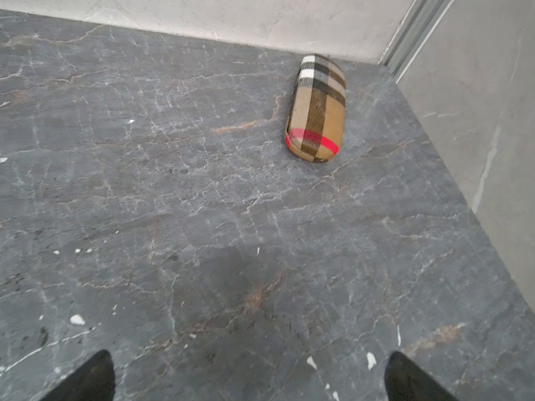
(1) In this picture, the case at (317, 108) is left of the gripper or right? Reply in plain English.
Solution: Relative to the end effector, the case at (317, 108) falls on the right.
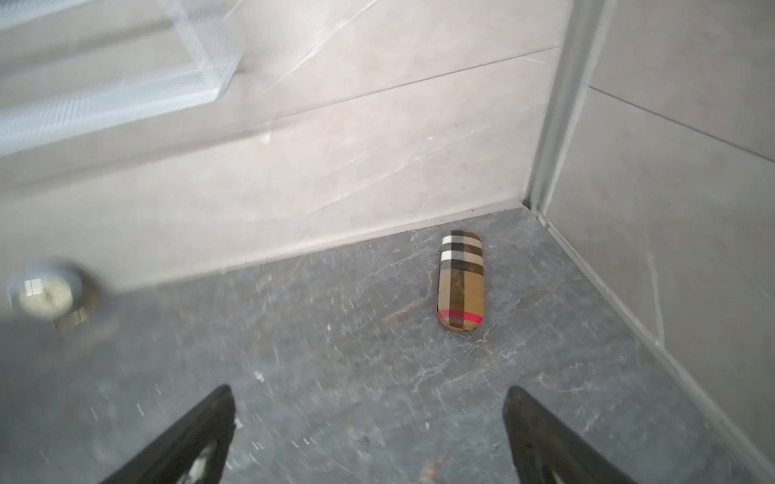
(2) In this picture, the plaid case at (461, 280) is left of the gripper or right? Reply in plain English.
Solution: Relative to the end effector, the plaid case at (461, 280) falls on the right.
